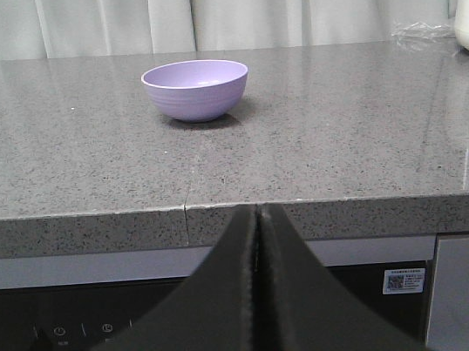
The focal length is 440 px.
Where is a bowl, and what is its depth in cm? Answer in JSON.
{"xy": [188, 90], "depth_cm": 48.8}
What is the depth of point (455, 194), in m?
0.375
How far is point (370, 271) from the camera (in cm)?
42.1
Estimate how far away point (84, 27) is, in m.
0.952
